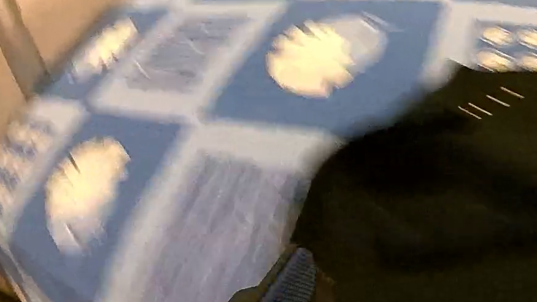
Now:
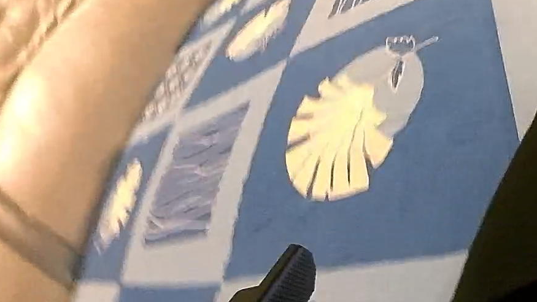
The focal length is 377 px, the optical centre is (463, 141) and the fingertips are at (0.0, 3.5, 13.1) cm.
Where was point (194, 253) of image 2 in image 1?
[176, 100]
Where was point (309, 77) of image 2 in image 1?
[299, 14]
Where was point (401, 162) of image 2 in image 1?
[354, 89]
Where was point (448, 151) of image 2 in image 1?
[383, 92]
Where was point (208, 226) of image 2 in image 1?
[195, 86]
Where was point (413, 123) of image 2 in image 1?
[367, 71]
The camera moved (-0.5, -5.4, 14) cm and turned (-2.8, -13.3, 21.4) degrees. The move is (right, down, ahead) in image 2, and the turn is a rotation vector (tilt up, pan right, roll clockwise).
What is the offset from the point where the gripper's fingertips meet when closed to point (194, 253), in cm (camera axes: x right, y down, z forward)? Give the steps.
Same point in image 1: (176, 100)
Lens distortion: too large to triangulate
Depth by eye ≈ 24.9 cm
Right of the camera ≈ -22.7 cm
Down from the camera ≈ 9.5 cm
Offset = (right, down, depth) - fingertips = (-22.7, 9.5, 24.9) - (0.0, 3.5, 13.1) = (-22.7, 6.0, 11.8) cm
Between the fingers? no
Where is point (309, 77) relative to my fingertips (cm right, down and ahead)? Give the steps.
Same point in image 1: (299, 14)
Lens distortion: too large to triangulate
Depth by eye ≈ 32.9 cm
Right of the camera ≈ -14.5 cm
Down from the camera ≈ -6.0 cm
Offset = (right, down, depth) - fingertips = (-14.5, -6.0, 32.9) - (0.0, 3.5, 13.1) = (-14.5, -9.5, 19.8) cm
Between the fingers? no
